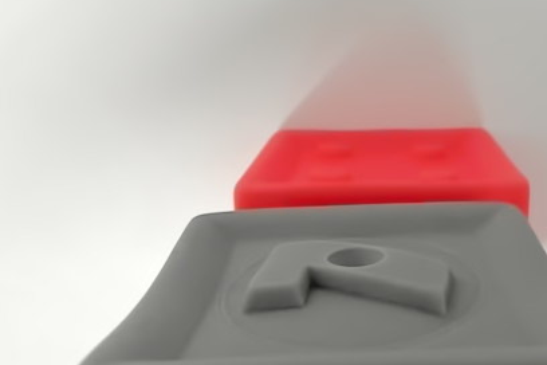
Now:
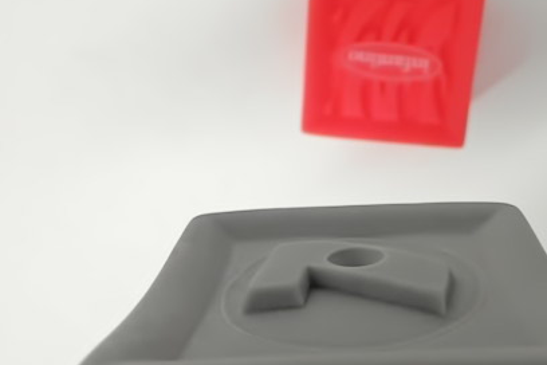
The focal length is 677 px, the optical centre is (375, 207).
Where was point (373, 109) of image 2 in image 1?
out of view
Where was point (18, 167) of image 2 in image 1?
out of view
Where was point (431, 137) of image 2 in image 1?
out of view
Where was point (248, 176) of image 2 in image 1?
out of view
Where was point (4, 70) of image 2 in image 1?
out of view
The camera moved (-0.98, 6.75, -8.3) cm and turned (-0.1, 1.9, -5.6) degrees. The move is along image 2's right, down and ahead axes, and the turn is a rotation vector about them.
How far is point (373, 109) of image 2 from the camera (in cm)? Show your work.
Match in image 1: out of view, so can't triangulate
Depth by eye ≈ 21.7 cm
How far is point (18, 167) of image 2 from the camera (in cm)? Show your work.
Match in image 1: out of view, so can't triangulate
Depth by eye ≈ 27.9 cm
